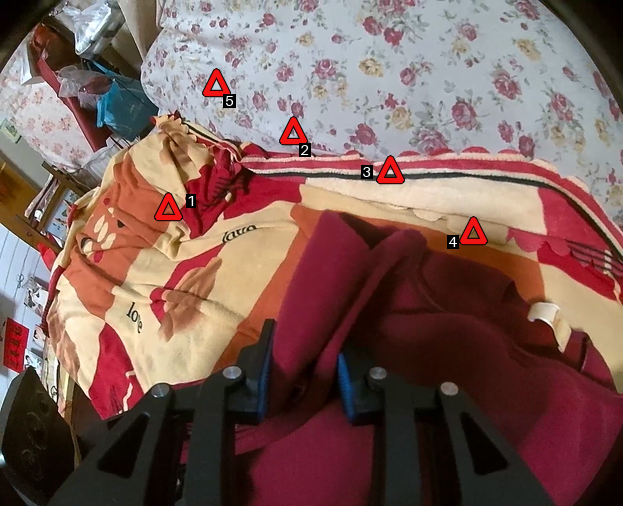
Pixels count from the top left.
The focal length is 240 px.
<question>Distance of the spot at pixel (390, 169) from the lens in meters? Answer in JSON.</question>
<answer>{"estimate_m": 0.218}</answer>
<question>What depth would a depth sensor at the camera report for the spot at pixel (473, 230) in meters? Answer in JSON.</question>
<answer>{"estimate_m": 0.174}</answer>
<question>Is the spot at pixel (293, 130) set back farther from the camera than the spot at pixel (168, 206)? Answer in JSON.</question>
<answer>{"estimate": false}</answer>
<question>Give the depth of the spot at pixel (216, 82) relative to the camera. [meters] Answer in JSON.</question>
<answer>{"estimate_m": 0.299}</answer>
